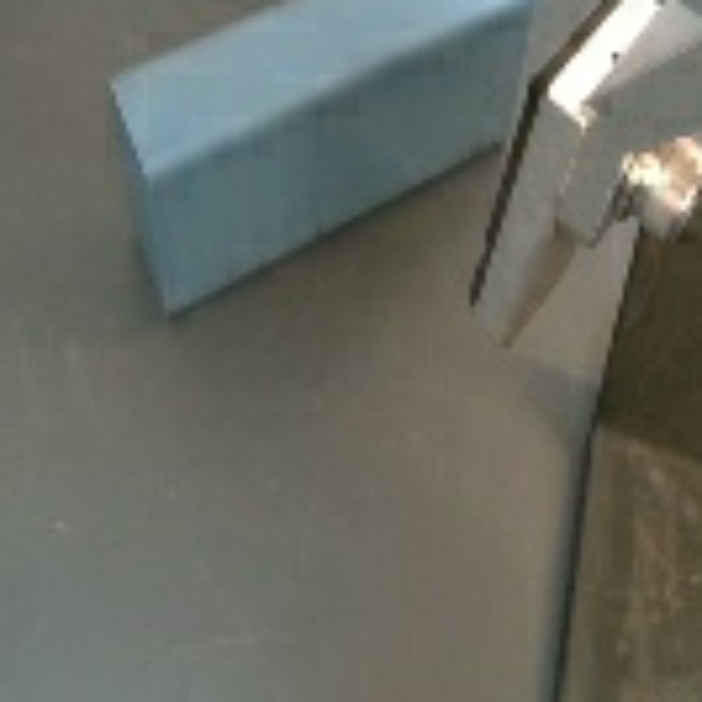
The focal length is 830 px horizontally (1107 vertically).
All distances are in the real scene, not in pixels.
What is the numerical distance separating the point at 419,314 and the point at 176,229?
0.061 meters

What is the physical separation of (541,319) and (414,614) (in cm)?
6.5

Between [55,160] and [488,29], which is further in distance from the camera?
[55,160]

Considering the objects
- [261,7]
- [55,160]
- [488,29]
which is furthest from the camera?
[261,7]

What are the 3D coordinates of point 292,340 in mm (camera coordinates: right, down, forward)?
(-14, -2, 199)

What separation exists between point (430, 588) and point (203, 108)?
89 millimetres

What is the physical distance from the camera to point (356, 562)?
0.578ft

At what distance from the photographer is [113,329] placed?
0.197m

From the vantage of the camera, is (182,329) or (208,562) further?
(182,329)

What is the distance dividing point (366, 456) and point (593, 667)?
0.179 feet

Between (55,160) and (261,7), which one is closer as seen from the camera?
(55,160)

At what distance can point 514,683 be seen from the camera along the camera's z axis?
0.550 feet

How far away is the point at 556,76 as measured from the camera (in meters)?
0.109

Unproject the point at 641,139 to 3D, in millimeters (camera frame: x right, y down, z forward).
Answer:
(36, -20, 106)

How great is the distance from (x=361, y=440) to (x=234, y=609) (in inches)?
1.57

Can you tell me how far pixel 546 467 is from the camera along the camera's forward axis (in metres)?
0.188

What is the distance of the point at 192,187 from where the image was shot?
0.573ft

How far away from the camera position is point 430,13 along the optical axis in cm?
19.1

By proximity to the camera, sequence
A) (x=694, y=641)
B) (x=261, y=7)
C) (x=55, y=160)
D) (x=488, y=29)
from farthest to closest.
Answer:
(x=261, y=7)
(x=55, y=160)
(x=488, y=29)
(x=694, y=641)

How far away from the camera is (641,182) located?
0.113m

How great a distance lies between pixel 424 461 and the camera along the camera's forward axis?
0.187m

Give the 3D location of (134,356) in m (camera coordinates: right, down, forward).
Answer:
(-0.052, 0.001, 0.194)

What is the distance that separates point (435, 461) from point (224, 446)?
47mm
